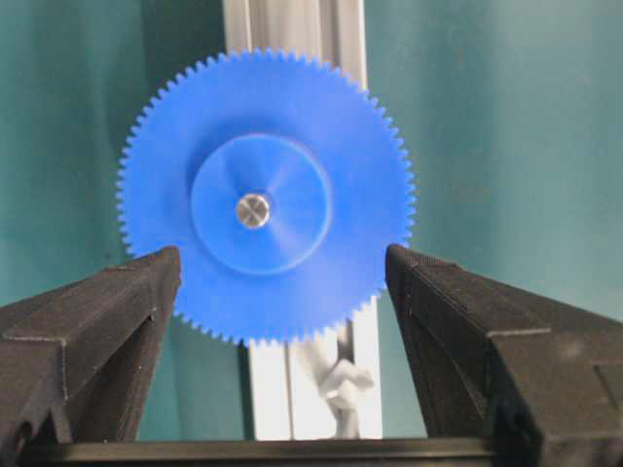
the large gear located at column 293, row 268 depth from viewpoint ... 10.4 in
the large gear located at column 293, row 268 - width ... 4.9 in
